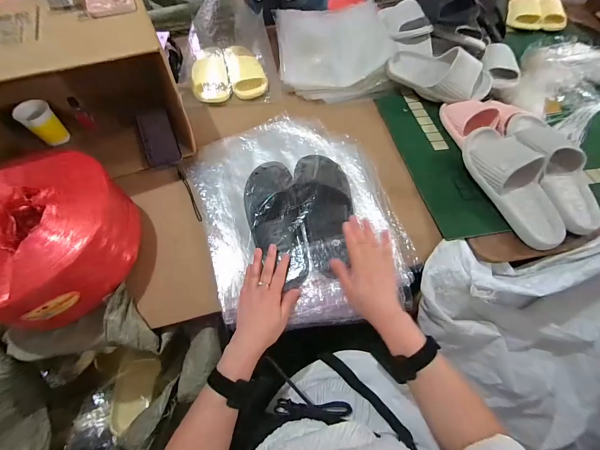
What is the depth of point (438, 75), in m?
0.68
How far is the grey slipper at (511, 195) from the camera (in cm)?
56.8
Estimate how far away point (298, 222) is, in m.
0.50
